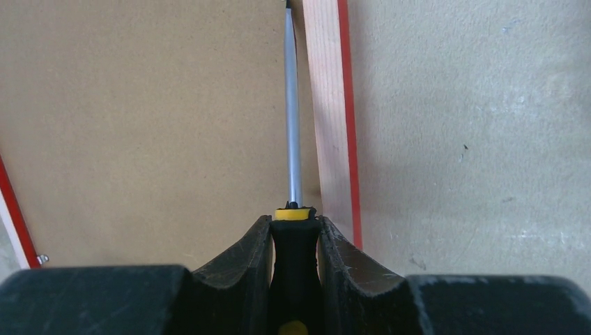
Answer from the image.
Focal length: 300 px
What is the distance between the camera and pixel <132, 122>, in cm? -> About 20.0 centimetres from the camera.
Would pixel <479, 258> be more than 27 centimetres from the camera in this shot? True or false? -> false
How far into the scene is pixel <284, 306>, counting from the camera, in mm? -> The depth is 113 millimetres.
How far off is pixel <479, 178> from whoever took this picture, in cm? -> About 14.4 centimetres.
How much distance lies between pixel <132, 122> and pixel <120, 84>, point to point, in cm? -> ~2.5 centimetres
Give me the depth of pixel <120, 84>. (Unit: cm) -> Approximately 19.4 centimetres.
